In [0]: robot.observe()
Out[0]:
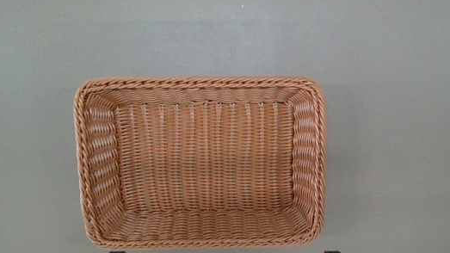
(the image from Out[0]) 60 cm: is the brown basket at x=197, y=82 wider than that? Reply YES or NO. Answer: NO.
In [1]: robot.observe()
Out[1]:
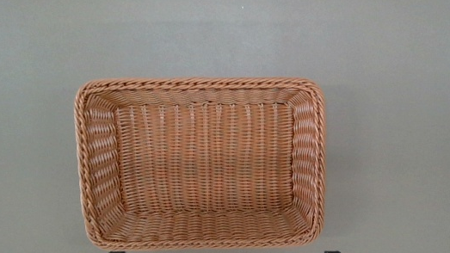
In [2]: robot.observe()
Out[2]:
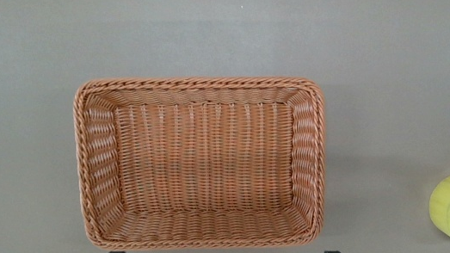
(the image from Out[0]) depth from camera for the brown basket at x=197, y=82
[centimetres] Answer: About 43.7 cm.
